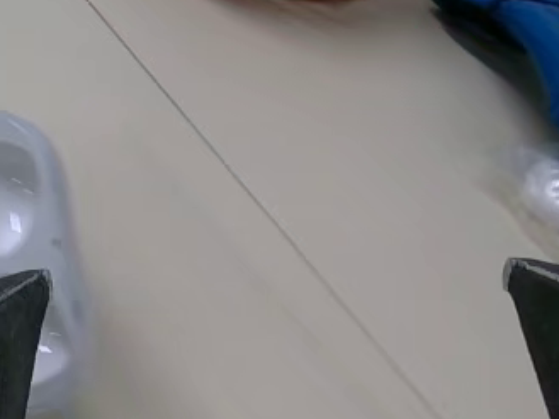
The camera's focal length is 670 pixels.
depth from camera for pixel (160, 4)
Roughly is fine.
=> 49 centimeters
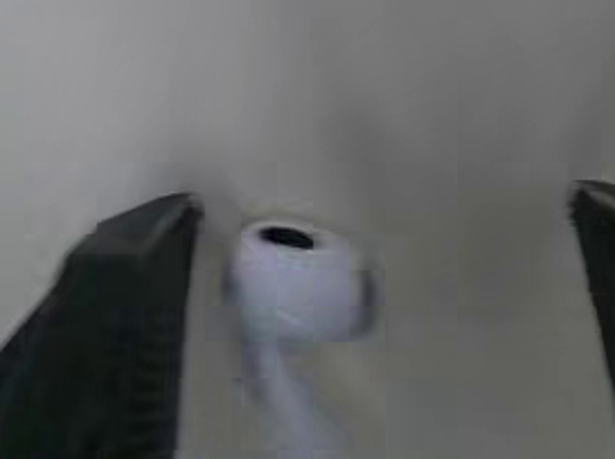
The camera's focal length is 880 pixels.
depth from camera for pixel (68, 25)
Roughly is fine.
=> 9 centimeters
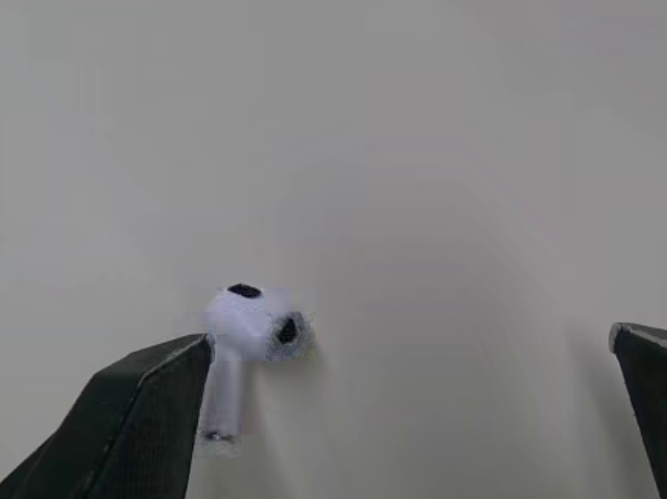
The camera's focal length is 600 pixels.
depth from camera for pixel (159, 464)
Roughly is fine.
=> 8 centimeters
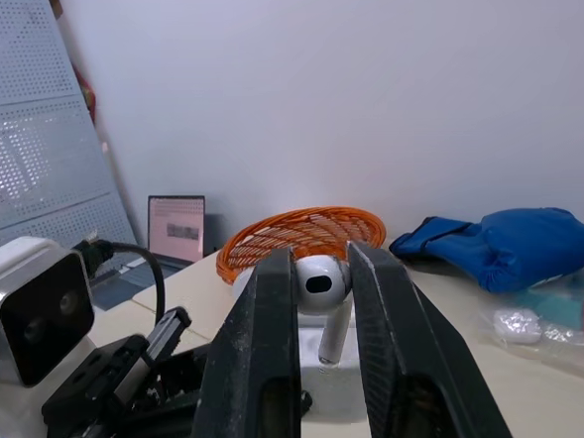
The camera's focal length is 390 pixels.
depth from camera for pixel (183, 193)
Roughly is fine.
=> 118 centimeters
